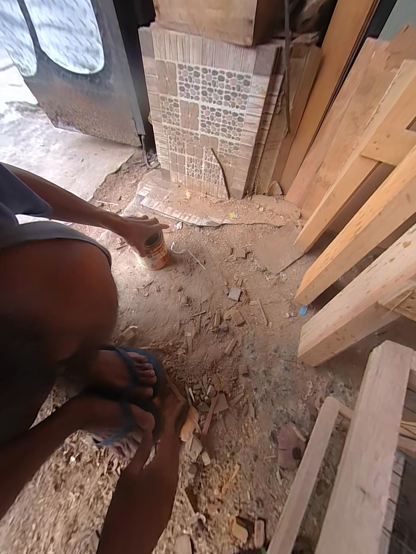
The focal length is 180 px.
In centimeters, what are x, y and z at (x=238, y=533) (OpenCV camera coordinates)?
(5.9, 50.2, 34.8)

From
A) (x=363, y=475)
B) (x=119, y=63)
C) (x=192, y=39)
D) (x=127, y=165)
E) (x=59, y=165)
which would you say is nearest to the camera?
(x=363, y=475)

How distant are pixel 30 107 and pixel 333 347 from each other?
2508 mm

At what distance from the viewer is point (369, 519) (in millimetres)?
99

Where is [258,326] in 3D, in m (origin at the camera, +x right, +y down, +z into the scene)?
(0.159, 0.156, 0.556)

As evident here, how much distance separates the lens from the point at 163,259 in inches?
24.33

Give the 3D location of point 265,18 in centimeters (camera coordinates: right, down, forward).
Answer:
(12.3, -55.8, 38.2)

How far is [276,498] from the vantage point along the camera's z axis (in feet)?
1.223

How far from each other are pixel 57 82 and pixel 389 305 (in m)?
1.536

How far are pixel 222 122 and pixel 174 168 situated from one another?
0.267m

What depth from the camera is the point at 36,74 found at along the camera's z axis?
0.871 m

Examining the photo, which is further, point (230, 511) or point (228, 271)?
point (228, 271)

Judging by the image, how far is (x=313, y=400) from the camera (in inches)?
17.81

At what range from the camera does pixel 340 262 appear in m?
0.395

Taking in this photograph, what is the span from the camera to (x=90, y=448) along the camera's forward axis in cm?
41.7

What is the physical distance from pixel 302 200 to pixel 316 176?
85 millimetres

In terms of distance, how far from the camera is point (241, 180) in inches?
26.79

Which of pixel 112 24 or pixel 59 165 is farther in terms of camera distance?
pixel 59 165

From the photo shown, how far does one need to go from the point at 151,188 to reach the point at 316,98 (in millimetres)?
645

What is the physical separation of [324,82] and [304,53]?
95 mm

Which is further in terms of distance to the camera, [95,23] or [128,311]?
[95,23]

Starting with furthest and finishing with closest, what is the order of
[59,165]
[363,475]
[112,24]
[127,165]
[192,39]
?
1. [59,165]
2. [127,165]
3. [112,24]
4. [192,39]
5. [363,475]

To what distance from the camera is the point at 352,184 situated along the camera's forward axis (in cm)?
42.6
